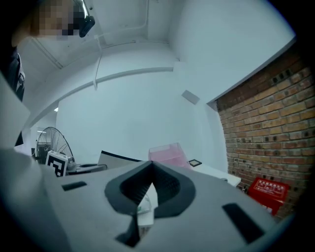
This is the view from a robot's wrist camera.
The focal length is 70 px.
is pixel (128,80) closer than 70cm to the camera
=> No
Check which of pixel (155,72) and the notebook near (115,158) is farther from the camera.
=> Pixel (155,72)
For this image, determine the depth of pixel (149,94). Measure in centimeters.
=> Around 90.5cm
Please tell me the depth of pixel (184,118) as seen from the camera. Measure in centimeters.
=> Around 88.8cm
